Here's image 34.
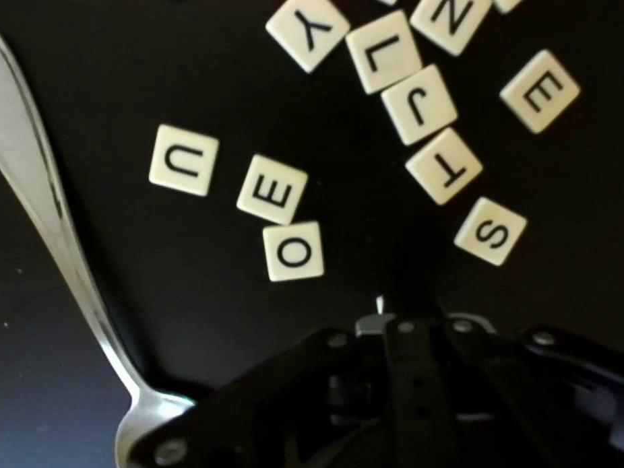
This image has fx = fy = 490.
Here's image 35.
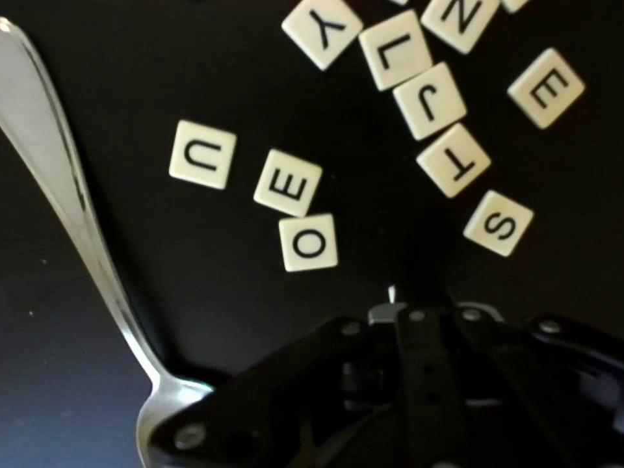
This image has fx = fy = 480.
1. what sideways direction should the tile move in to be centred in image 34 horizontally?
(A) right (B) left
B
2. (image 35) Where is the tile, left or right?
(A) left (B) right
B
